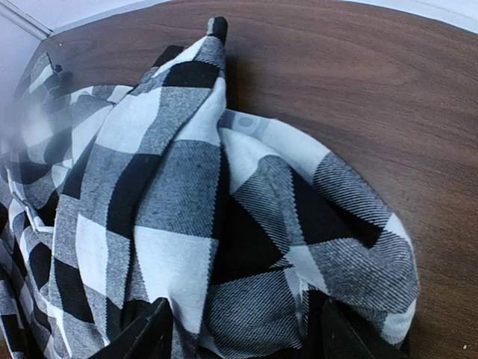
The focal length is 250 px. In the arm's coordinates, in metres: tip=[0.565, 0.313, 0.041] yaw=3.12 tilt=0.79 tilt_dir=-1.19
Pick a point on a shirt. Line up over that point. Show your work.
Shirt: pixel (172, 187)
Where the gripper would land: (251, 311)
Offset right in the image ≈ -0.025 m
Offset up in the image ≈ 0.051 m
Image right, in the arm's axes = (cos(yaw), sin(yaw)) = (cos(3.12), sin(3.12)) = (-1.000, 0.022)
Image up, in the arm's axes = (-sin(yaw), cos(yaw)) = (-0.022, -1.000)
Move = offset right × image right + offset up × image up = -0.025 × (-1.000, 0.022) + 0.051 × (-0.022, -1.000) = (0.024, -0.052) m
Goal = tip + move = (0.565, 0.313) + (0.024, -0.052) = (0.589, 0.261) m
Distance to move = √(0.024² + (-0.052)²) = 0.057 m
Lined up to begin with (within 0.02 m)? 0.057 ≥ 0.02, so no
